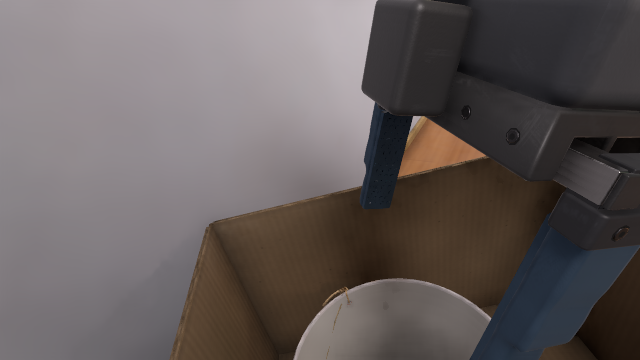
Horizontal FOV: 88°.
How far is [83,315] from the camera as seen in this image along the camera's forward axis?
0.253m

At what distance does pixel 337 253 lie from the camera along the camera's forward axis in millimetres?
357

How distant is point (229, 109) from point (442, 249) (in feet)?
0.920

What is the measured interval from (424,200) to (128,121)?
275 mm

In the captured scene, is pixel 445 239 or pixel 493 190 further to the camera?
pixel 445 239

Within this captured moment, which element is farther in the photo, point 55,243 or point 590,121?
point 55,243

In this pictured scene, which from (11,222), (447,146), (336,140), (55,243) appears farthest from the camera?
(447,146)

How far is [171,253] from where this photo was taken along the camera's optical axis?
12.24 inches

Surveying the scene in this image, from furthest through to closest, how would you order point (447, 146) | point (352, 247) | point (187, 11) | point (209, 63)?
point (447, 146), point (352, 247), point (209, 63), point (187, 11)

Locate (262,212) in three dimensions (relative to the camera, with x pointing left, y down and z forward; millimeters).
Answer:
(55, 31, 318)

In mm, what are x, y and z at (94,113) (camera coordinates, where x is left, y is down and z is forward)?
(165, -49, 241)

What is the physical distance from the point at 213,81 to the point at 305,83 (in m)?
0.156

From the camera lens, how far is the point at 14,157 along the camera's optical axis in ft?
0.679

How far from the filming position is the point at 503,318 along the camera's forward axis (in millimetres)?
111

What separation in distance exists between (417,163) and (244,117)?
0.505 metres

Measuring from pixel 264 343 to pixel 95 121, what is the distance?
0.980 feet

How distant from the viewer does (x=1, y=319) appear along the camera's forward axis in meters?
0.212

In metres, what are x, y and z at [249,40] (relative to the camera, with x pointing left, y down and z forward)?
(0.076, -0.151, 0.356)

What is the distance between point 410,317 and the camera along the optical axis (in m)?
0.341

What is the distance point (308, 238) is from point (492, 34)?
0.273 metres

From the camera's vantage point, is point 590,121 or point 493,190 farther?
point 493,190

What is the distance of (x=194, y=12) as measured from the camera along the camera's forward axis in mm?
297

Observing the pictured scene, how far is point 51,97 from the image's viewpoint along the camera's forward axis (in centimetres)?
21.9
